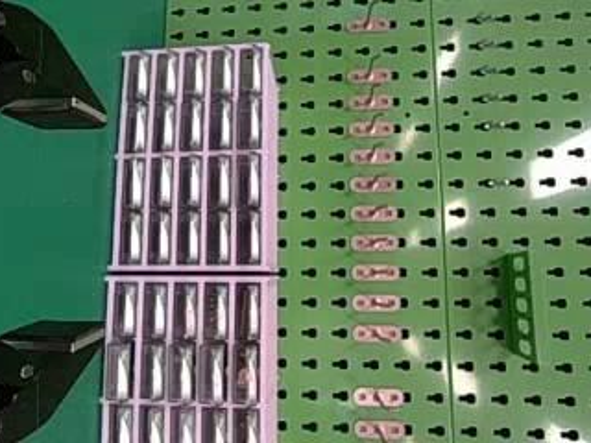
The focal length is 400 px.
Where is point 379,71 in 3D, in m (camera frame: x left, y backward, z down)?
(-0.147, -0.712, -0.266)

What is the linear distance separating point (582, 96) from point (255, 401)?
713mm

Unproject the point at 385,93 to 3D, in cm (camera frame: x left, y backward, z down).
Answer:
(-15.6, -70.6, -22.5)

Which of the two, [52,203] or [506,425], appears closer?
[52,203]

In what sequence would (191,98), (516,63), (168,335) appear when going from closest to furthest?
1. (168,335)
2. (191,98)
3. (516,63)

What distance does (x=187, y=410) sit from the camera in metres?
0.497

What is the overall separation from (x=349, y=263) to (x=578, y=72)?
506 millimetres

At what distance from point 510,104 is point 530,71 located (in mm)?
71

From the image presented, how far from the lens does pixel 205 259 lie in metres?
0.533

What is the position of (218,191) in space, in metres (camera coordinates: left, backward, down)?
(0.106, -0.547, -0.042)

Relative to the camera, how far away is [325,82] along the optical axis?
0.715 metres

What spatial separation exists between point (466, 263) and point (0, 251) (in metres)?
0.628

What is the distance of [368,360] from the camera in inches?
25.26

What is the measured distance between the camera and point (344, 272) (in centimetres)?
68.0

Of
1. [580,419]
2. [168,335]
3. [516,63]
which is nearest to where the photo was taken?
[168,335]

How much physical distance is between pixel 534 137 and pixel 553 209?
12.4 centimetres

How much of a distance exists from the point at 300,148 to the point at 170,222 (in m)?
0.272

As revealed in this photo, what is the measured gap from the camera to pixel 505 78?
69.7cm

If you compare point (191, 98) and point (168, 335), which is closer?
point (168, 335)

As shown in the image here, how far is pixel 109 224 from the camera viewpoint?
0.542m

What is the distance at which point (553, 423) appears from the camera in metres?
0.614

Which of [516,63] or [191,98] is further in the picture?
[516,63]

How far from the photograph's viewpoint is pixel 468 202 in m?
0.671
